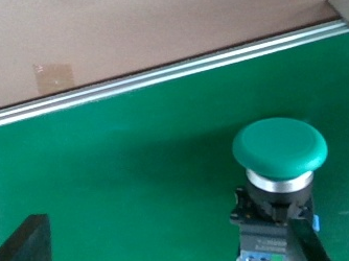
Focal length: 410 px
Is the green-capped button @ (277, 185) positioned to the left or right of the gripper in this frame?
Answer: Right
